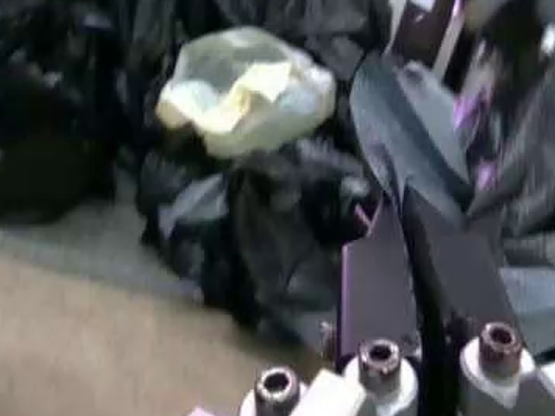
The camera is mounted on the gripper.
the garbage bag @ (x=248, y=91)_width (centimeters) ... 23
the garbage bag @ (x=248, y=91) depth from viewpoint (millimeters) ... 783
